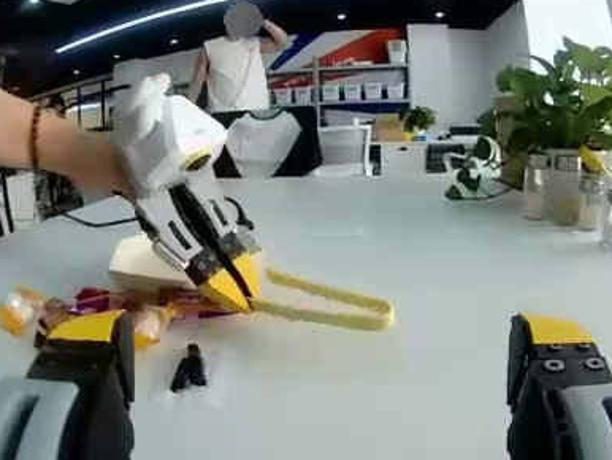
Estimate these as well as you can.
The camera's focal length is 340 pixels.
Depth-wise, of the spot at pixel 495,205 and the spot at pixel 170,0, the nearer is the spot at pixel 495,205.
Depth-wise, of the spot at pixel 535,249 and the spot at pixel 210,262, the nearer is the spot at pixel 210,262.
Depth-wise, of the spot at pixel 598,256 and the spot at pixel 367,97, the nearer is the spot at pixel 598,256.
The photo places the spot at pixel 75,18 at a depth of 3218 mm.
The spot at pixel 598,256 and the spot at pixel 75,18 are 5590 mm apart.
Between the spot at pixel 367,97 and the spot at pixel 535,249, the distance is 4667 mm.
